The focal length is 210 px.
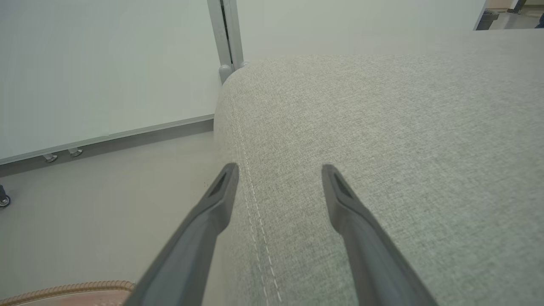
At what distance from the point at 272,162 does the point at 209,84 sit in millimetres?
600

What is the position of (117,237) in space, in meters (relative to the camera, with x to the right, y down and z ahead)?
(-0.376, 0.206, 0.497)

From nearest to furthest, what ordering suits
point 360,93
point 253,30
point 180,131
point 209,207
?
1. point 209,207
2. point 360,93
3. point 253,30
4. point 180,131

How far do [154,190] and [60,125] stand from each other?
37.6 centimetres

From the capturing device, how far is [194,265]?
62 mm

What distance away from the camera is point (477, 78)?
0.637 feet

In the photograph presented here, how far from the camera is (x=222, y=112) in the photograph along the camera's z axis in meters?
0.29

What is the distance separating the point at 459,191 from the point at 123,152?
2.918 ft

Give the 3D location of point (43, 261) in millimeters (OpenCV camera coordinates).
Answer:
(-543, 257, 462)

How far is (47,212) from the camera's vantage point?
0.56 metres

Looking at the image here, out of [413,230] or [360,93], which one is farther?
[360,93]

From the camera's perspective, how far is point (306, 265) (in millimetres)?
110

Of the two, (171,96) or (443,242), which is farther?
(171,96)

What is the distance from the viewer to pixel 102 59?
1.820ft

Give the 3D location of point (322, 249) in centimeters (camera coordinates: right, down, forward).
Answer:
(2.7, 5.1, 11.1)

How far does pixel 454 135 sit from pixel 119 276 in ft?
1.97

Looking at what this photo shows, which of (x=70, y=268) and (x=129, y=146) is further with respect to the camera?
(x=129, y=146)

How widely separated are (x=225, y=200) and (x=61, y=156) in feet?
3.28

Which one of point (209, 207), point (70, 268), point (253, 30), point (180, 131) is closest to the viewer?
point (209, 207)

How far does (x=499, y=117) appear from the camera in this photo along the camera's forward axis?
0.15 m

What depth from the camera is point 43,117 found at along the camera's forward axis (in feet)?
1.95

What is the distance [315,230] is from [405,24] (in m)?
0.90

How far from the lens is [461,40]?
28.2cm
